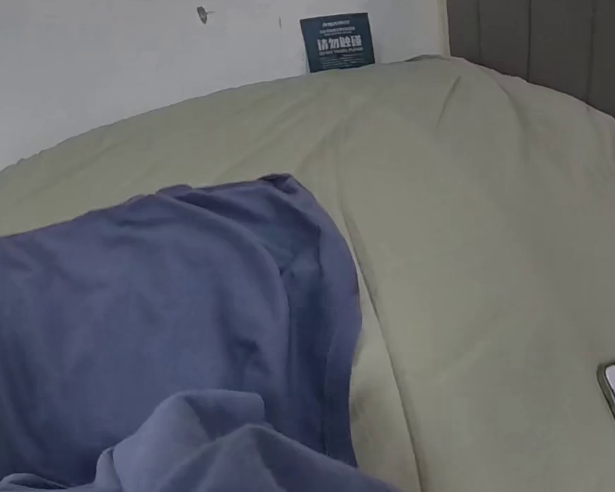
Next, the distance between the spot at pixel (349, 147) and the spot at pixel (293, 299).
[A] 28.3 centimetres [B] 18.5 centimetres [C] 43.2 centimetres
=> A
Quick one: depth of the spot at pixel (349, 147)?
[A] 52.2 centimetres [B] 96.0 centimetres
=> A
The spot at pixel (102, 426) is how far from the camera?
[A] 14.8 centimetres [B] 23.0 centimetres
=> B
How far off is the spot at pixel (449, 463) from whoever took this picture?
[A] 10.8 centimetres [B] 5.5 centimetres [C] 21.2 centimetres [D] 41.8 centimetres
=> C
